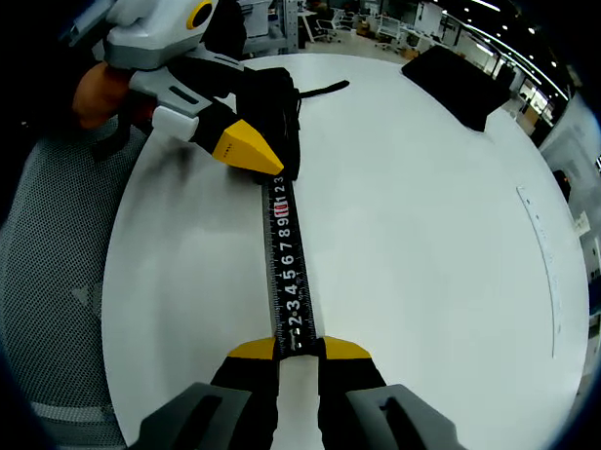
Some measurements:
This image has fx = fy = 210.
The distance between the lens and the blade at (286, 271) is 4.6 inches.
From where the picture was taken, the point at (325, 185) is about 7.0 inches away.
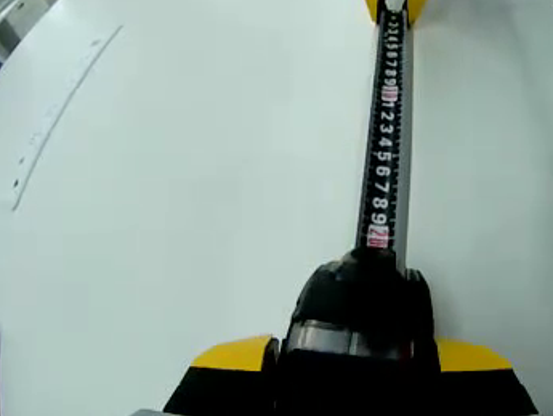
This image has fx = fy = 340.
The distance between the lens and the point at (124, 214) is 9.8 inches.
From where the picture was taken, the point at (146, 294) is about 8.4 inches away.
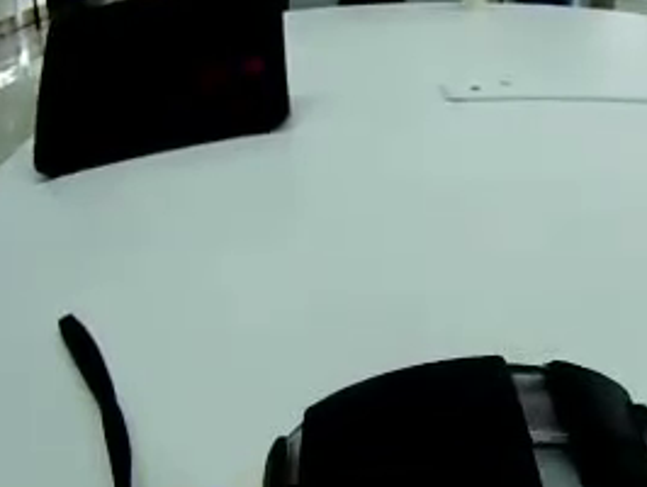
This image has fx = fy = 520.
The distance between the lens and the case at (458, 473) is 2.5 inches.
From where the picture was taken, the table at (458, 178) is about 12.3 inches away.
